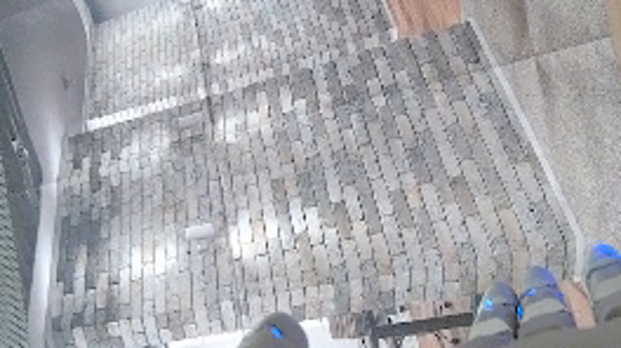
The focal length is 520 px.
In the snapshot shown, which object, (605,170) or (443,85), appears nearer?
(605,170)

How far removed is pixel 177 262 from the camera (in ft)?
2.356

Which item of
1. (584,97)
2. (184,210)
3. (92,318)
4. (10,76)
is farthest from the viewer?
(10,76)

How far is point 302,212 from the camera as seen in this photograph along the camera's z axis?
647 mm

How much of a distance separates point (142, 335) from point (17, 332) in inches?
42.08

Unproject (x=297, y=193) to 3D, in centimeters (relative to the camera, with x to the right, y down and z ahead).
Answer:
(-1.1, 2.3, 65.0)

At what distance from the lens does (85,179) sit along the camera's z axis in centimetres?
78.5

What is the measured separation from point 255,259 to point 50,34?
0.427 metres

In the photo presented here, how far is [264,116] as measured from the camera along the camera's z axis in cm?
67.2

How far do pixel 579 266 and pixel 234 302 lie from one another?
1.375 feet

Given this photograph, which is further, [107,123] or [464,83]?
[107,123]

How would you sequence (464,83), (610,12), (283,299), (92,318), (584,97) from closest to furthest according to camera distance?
(610,12) → (584,97) → (464,83) → (283,299) → (92,318)

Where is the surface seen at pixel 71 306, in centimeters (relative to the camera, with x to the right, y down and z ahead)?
(-31.9, 17.1, 78.7)

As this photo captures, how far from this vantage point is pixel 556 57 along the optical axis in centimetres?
52.0

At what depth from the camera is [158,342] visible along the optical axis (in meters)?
0.726

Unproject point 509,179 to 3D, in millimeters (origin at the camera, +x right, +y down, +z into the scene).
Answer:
(218, 6, 541)

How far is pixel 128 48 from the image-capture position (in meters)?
0.767

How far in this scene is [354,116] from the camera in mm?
620

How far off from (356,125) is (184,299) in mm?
309

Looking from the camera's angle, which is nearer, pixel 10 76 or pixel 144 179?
pixel 144 179

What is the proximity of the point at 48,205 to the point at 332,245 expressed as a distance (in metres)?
0.429

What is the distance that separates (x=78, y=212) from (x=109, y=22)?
24.3 centimetres

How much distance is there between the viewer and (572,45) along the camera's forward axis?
513 millimetres
